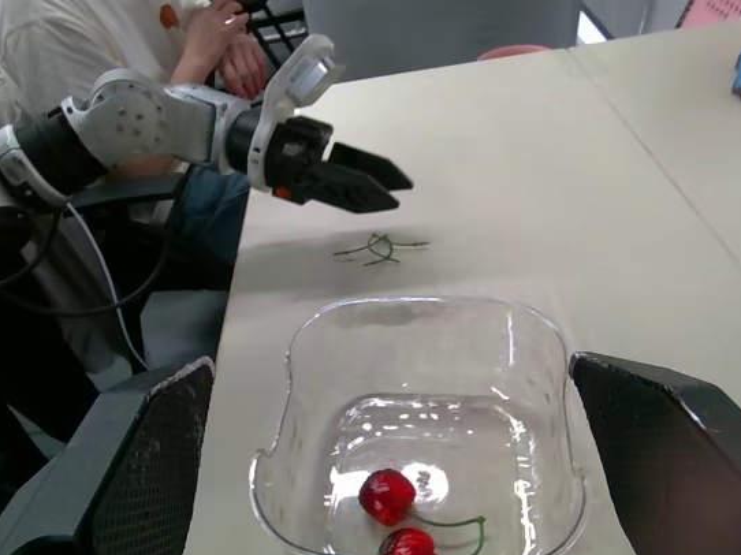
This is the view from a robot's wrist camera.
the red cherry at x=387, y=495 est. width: 2.8cm
